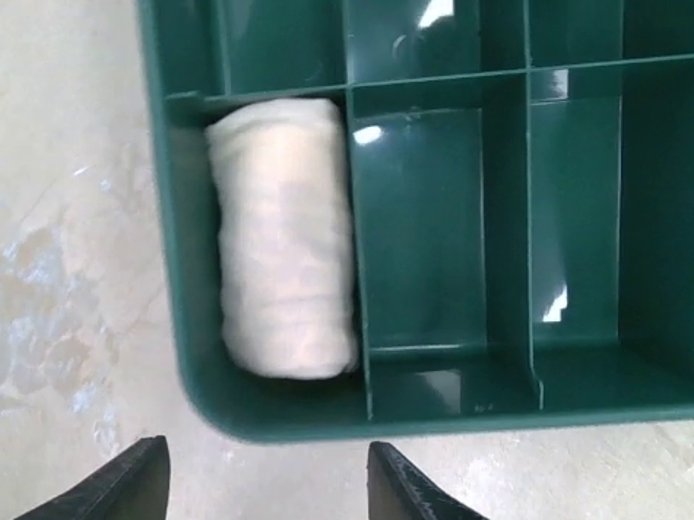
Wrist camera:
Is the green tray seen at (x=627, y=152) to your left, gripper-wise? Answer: no
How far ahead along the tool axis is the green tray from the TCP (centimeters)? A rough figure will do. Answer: 16 cm
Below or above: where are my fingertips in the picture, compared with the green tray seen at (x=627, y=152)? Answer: below
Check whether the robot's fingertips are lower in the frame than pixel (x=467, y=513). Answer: no
